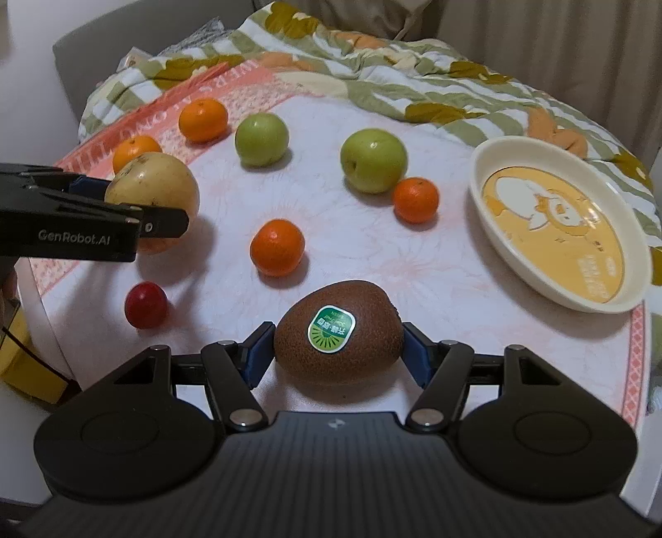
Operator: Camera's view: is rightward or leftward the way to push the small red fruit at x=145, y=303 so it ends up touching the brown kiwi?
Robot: rightward
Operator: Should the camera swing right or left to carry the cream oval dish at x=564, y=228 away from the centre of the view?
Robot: left
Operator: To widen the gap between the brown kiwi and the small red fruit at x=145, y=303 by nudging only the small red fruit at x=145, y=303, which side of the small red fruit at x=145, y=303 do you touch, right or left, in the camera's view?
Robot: right
